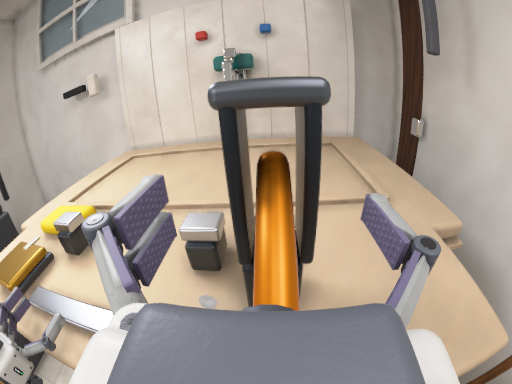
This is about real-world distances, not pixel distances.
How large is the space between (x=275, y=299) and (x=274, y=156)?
0.440ft

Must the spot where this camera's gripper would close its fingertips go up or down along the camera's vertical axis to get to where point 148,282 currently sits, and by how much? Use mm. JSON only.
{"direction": "down", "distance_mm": 38}

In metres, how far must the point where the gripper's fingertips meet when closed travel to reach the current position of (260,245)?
0.05

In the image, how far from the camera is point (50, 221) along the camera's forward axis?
45.3 centimetres

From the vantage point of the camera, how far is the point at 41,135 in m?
1.40

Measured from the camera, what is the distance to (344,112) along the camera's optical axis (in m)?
1.15

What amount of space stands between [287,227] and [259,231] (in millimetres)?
22

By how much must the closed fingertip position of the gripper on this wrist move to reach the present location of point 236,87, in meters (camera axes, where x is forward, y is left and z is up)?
(0.025, 0.021, 0.088)

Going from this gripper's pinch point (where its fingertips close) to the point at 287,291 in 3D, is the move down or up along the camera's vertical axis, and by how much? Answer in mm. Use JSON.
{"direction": "down", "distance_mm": 59}

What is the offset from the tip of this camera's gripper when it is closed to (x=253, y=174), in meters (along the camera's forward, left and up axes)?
(0.615, 0.015, 0.067)

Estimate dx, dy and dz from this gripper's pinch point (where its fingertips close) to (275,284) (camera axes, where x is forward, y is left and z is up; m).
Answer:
(0.014, -0.007, -0.055)

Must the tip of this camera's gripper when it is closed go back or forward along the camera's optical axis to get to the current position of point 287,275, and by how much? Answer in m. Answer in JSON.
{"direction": "forward", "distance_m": 0.019}

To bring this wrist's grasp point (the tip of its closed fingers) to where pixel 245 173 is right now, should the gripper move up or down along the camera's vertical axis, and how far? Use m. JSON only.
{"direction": "up", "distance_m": 0.027}

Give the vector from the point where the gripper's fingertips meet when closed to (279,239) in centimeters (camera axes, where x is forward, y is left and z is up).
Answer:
(3.5, -1.1, -2.7)

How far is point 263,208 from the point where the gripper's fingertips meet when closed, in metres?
0.06

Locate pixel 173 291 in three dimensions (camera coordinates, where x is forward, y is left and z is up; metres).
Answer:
(0.328, 0.135, -0.163)

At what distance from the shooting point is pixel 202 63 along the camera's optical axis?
107.3 cm

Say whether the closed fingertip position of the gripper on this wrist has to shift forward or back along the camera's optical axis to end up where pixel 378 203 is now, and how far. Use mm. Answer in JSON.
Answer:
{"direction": "back", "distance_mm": 19}

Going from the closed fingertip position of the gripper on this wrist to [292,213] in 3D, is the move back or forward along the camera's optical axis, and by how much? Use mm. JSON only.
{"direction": "forward", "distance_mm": 57}
